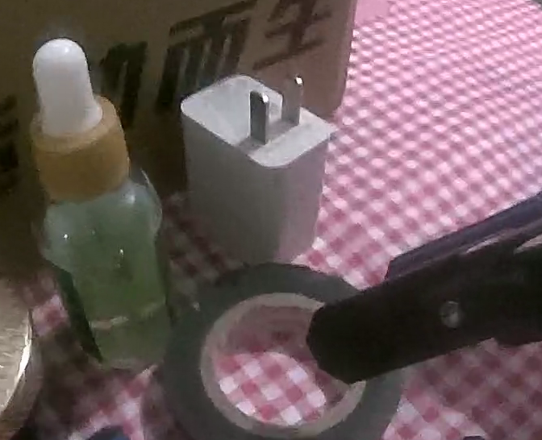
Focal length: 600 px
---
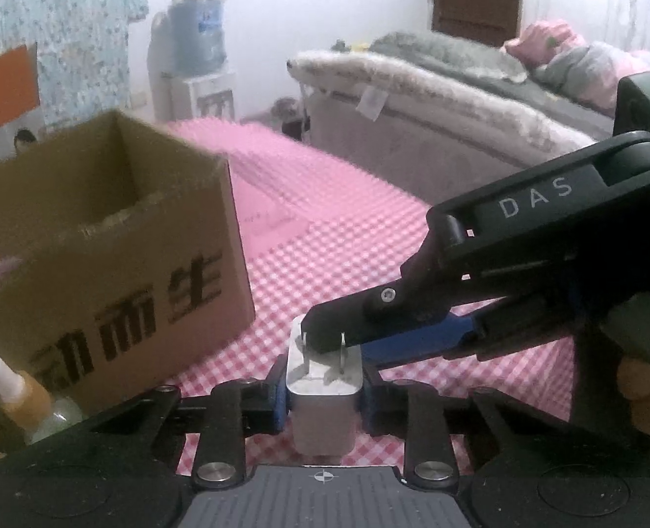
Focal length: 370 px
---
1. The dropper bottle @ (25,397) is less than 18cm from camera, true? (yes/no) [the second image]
yes
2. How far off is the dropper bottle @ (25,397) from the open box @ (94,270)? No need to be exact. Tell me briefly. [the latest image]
Best guess: 6cm.
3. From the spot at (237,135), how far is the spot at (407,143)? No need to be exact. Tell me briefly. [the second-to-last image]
About 10cm, straight-line.
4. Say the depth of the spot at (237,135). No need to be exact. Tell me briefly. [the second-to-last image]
Approximately 17cm.
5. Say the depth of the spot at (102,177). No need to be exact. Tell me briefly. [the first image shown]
Estimated at 12cm.
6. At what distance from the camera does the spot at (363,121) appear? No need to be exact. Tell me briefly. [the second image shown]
65cm from the camera.
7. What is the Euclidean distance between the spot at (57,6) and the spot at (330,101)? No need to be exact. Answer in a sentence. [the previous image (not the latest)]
It comes to 13cm.
